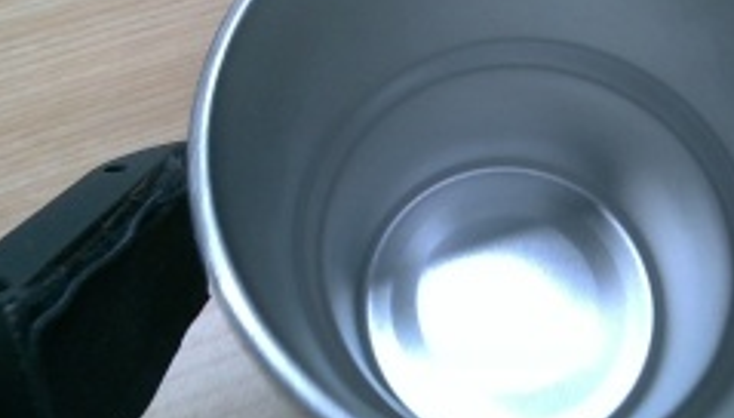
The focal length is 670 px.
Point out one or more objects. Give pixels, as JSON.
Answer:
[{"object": "metal cup", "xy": [569, 207]}]

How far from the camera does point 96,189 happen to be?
8.0 centimetres

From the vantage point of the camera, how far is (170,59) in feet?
0.598

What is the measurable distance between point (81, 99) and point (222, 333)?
75 mm

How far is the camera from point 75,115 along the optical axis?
18.0cm

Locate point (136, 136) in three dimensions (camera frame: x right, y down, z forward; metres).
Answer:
(-0.058, -0.019, 0.175)

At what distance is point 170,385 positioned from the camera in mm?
152

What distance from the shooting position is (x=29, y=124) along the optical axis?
0.180 m

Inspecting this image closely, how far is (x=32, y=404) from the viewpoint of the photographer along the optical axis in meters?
0.065

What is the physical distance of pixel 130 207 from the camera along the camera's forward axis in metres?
0.078

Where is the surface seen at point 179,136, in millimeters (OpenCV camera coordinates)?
(-46, -18, 173)

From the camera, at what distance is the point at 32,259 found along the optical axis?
0.068 metres
